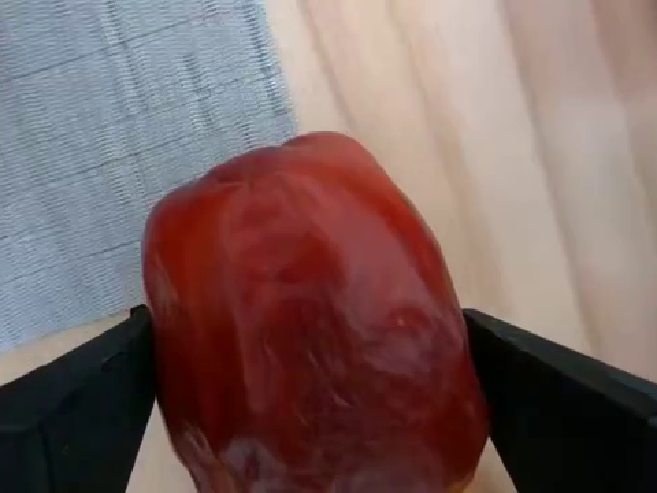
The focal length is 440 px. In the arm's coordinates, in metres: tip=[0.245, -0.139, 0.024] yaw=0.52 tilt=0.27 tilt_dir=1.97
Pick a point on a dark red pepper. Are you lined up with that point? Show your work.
Dark red pepper: pixel (304, 315)
Where the gripper would land: (316, 324)
Gap right in the image ≈ -0.005 m
Gap up in the image ≈ 0.009 m
Image right, in the arm's axes = (cos(yaw), sin(yaw)) = (cos(0.52), sin(0.52)) = (0.868, 0.497)
Image up, in the arm's axes = (-sin(yaw), cos(yaw)) = (-0.497, 0.868)
Move = gap right × image right + gap up × image up = -0.005 × (0.868, 0.497) + 0.009 × (-0.497, 0.868) = (-0.009, 0.005) m
Goal = tip + move = (0.245, -0.139) + (-0.009, 0.005) = (0.236, -0.134) m
Distance to move = √((-0.009)² + 0.005²) = 0.010 m
Lined up (within 0.02 m)? 0.010 < 0.02, so yes
